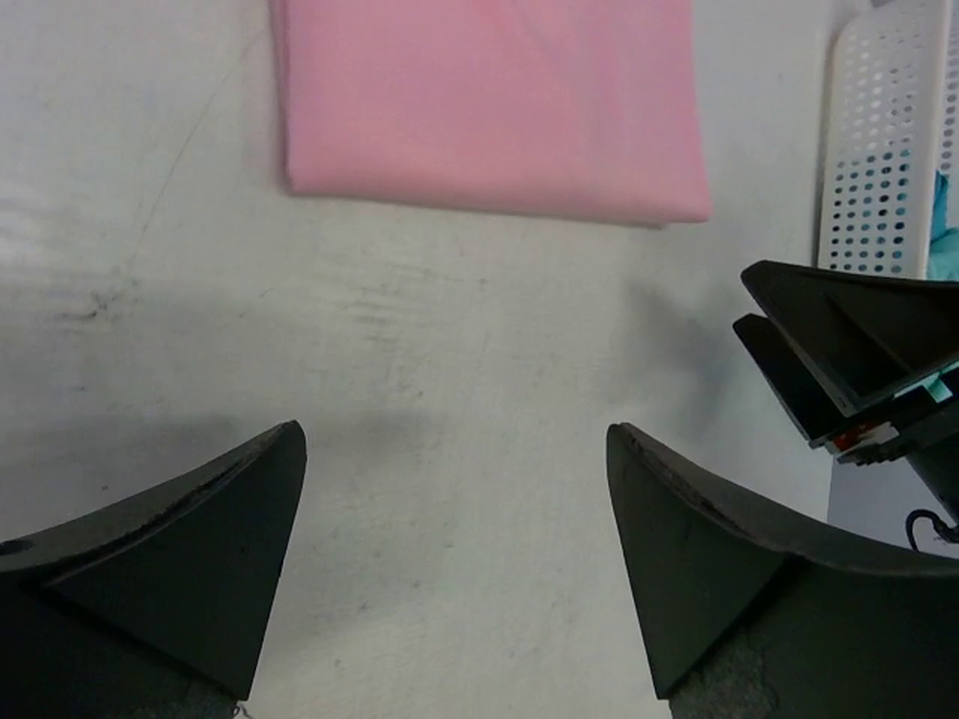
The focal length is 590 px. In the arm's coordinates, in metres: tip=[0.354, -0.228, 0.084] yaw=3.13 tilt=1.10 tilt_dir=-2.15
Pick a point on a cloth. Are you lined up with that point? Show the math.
Cloth: at (504, 105)
Going straight down, the gripper lands at: (323, 411)
Offset right in the picture ~ 0.066 m
Offset up in the picture ~ 0.113 m
Picture right, in the arm's axes = (cos(yaw), sin(yaw)) = (cos(3.13), sin(3.13)) = (-1.000, 0.012)
Picture up, in the arm's axes = (-sin(yaw), cos(yaw)) = (-0.012, -1.000)
Move = offset right * picture right + offset up * picture up = 0.066 * (-1.000, 0.012) + 0.113 * (-0.012, -1.000) = (-0.067, -0.112) m
Goal = tip + move = (0.354, -0.228) + (-0.067, -0.112) = (0.287, -0.340) m
Length of the move = sqrt((-0.067)**2 + (-0.112)**2) = 0.131 m
Lined up (within 0.02 m)? 0.131 >= 0.02, so no
